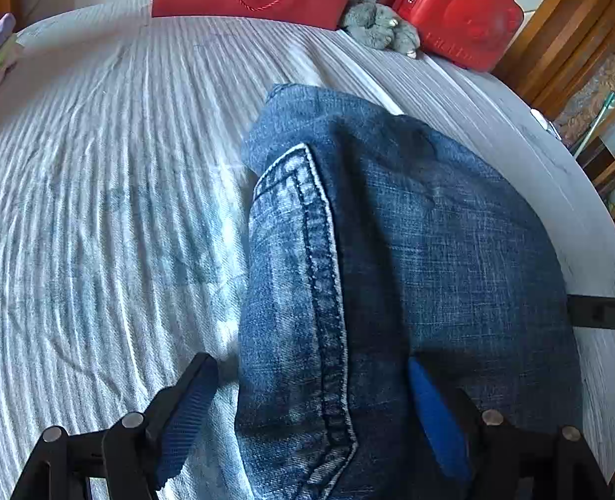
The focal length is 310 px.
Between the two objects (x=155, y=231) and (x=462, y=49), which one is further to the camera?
(x=462, y=49)

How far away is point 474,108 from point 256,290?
18.10 inches

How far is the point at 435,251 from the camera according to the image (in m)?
0.123

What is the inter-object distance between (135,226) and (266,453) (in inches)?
4.74

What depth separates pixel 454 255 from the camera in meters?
0.124

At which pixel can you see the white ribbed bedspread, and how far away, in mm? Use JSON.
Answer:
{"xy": [64, 238], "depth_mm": 122}

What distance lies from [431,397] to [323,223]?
0.226ft

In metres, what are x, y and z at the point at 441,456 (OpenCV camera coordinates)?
(0.039, 0.059, 0.068)

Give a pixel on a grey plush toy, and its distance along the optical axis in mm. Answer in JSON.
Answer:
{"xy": [379, 27], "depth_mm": 384}

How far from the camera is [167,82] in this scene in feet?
0.681

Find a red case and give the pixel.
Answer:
[456, 5]

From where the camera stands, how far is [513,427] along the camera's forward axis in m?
0.058

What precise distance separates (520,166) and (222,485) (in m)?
0.467

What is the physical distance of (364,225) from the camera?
0.382 feet

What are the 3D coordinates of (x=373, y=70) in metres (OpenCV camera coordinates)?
(0.079, -0.221, 0.326)

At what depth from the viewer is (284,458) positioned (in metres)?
0.079

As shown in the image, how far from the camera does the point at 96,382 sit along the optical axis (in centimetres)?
9.6

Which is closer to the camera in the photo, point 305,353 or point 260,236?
point 305,353

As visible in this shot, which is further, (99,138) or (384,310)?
(99,138)

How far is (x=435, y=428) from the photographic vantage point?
7.7 centimetres
